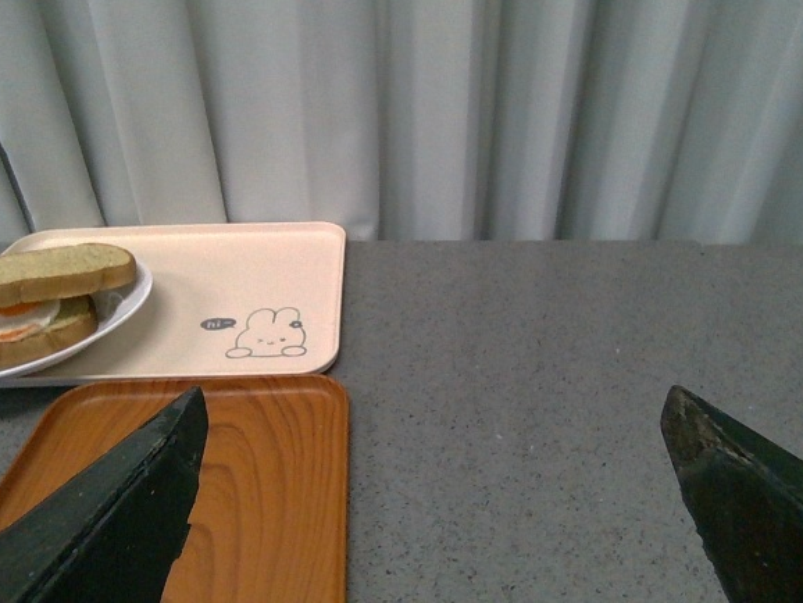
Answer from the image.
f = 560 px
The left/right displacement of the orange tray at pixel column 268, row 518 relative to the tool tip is 3.0 inches to the left.
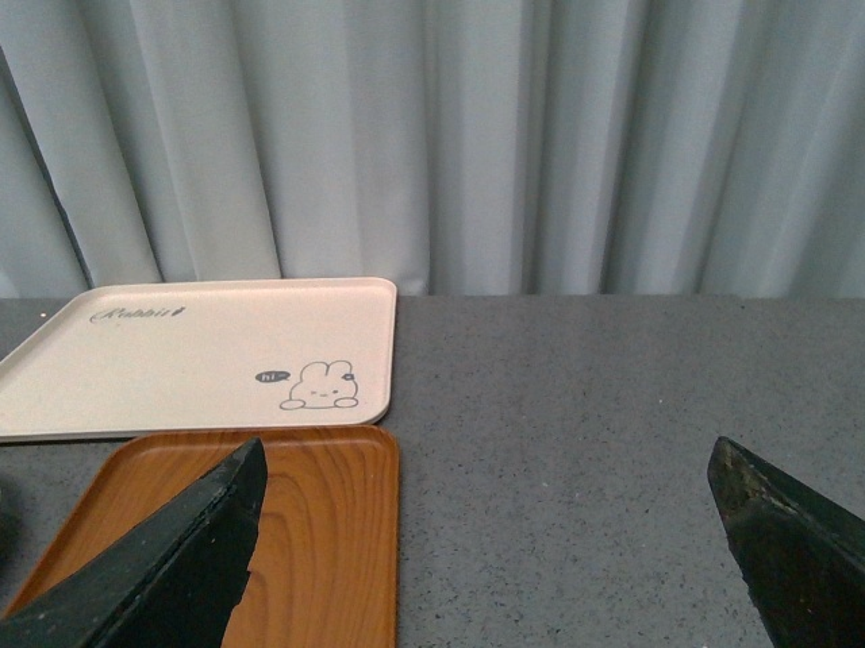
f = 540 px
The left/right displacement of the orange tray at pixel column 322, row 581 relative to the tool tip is 3.0 inches to the left.
